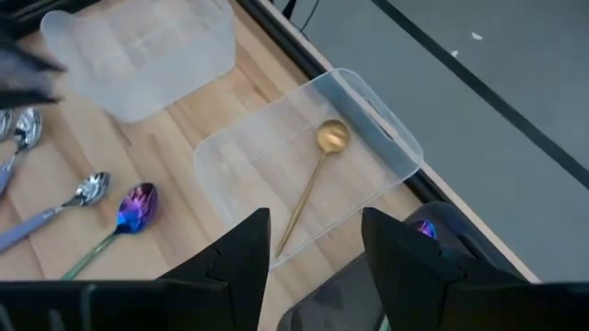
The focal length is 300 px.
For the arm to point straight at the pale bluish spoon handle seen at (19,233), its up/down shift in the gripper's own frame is 13.0 centimetres down.
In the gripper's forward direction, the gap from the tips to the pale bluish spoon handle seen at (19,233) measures 18.6 centimetres.
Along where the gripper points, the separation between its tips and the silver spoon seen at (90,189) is 21.1 centimetres.
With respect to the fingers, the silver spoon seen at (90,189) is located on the left.
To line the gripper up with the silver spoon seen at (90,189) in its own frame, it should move 24.1 centimetres left and 8.9 centimetres down.
